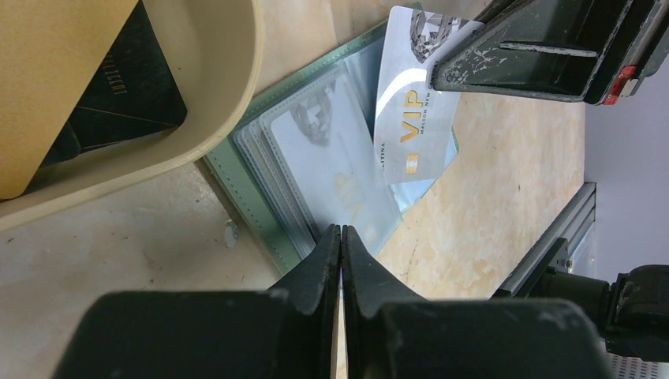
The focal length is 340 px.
the surface at 328,54 camera depth - 16.3 centimeters
the surface at 196,212 range from camera - 12.7 centimeters
range to the surface at 555,118 - 42.5 centimeters
the surface at 81,141 observed depth - 8.9 centimeters
the surface at 437,22 depth estimate - 16.1 centimeters
line length the surface at 421,91 to the surface at 328,54 - 5.2 centimeters
the surface at 421,91 z distance from camera - 17.7 centimeters
